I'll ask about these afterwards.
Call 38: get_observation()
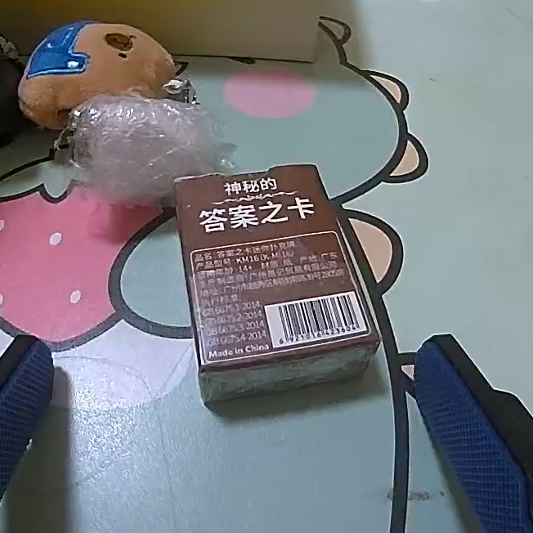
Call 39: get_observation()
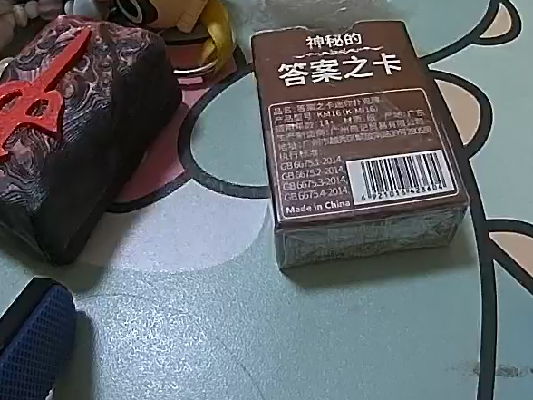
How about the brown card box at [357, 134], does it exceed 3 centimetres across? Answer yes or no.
Yes
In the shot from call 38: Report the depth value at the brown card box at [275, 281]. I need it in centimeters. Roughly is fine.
About 11 centimetres.
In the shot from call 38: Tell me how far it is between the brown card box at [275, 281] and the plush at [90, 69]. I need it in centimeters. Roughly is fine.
My estimate is 9 centimetres.
